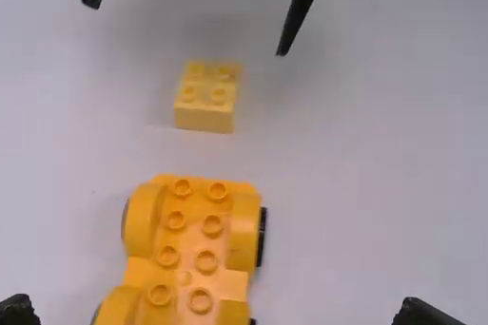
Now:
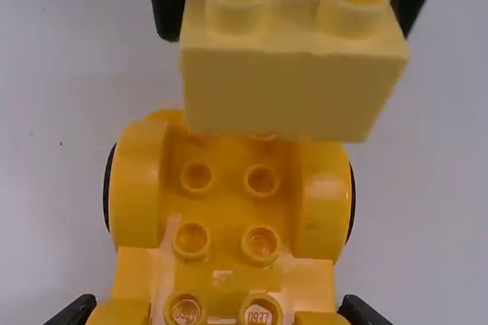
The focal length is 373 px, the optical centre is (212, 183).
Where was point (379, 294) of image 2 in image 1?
[285, 289]
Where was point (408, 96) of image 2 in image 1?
[315, 160]
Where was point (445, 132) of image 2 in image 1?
[338, 184]
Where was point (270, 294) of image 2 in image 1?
[208, 288]
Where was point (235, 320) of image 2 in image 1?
[187, 301]
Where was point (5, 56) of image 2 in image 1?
[54, 147]
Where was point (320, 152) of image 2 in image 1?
[234, 206]
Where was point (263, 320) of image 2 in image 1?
[202, 302]
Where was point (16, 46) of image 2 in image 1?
[61, 140]
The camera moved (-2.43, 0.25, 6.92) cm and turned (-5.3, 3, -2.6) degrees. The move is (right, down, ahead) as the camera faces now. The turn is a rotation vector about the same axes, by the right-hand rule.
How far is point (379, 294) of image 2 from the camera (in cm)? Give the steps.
Same point in image 1: (285, 289)
Lens distortion: small
With the camera's turn undone = (285, 289) rotated by (5.3, -3, 2.6) degrees = (260, 254)
Shift in x = 260 - 379 = -119 px
Pixels from centre = 260 - 212 = 48 px
Depth = (focal length * move right - pixels from centre * move ahead) / shift = (373 * (-2.43) - 48 * 6.92) / (-119) = (-906.39 - 332.16) / (-119) = -1238.55 / (-119) = 10.4 cm
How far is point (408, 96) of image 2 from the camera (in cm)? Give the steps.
Same point in image 1: (315, 160)
Lens distortion: small
With the camera's turn undone = (315, 160) rotated by (5.3, -3, 2.6) degrees = (297, 130)
Shift in x = 297 - 408 = -111 px
Pixels from centre = 297 - 212 = 85 px
Depth = (focal length * move right - pixels from centre * move ahead) / shift = (373 * (-2.43) - 85 * 6.92) / (-111) = (-906.39 - 588.2) / (-111) = -1494.59 / (-111) = 13.5 cm
